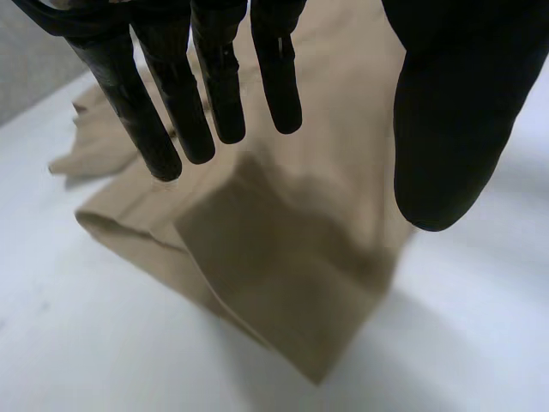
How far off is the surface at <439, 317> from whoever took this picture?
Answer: 18.5 centimetres.
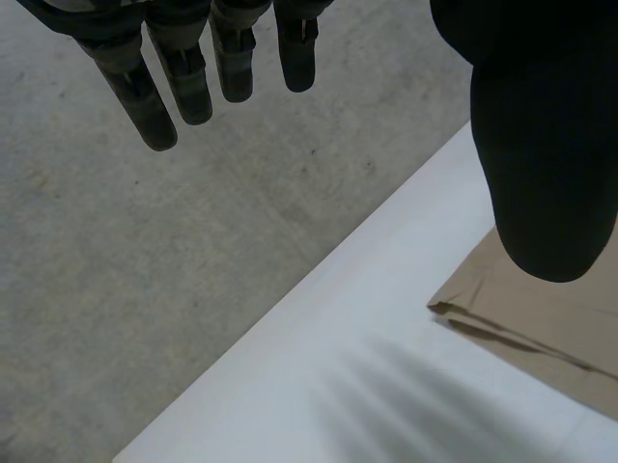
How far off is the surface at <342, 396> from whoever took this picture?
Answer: 34.0 centimetres.
